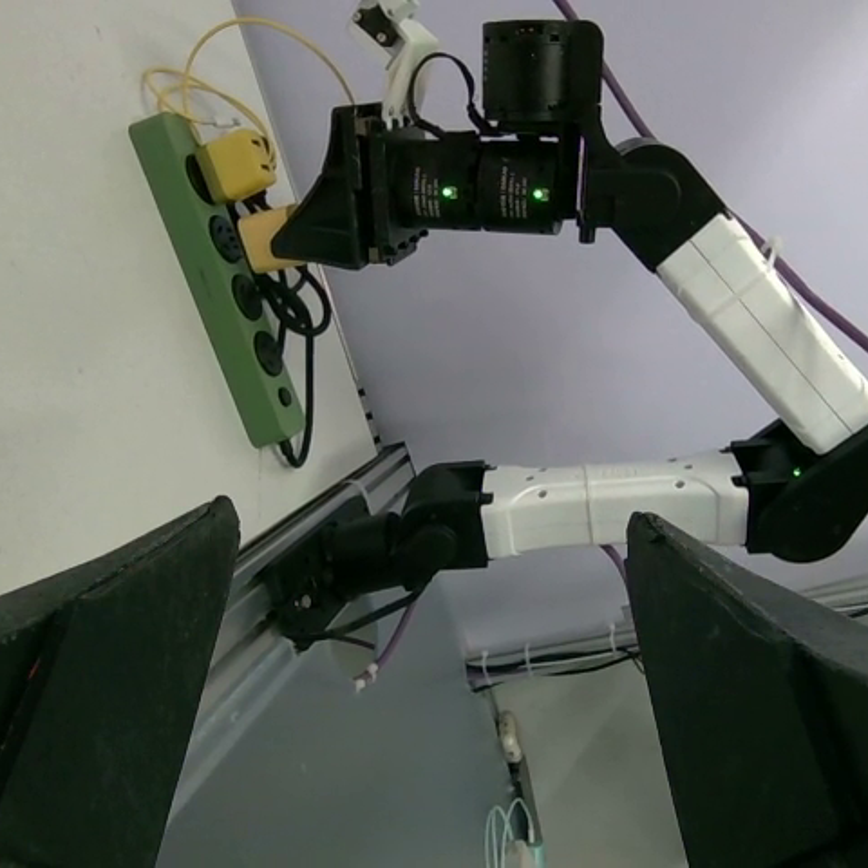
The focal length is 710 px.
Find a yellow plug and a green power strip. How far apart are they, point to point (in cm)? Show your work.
Yellow plug: at (234, 161), depth: about 50.2 cm
Green power strip: at (201, 230), depth: about 50.4 cm
Gap in the image plane: about 5.4 cm
Depth gap = 50.4 - 50.2 = 0.2 cm
Total distance = sqrt(gap in the image plane^2 + depth gap^2) = sqrt(5.4^2 + 0.2^2) = 5.4 cm
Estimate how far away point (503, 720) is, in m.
0.95
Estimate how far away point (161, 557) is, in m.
0.11
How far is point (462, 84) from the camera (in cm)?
77.9
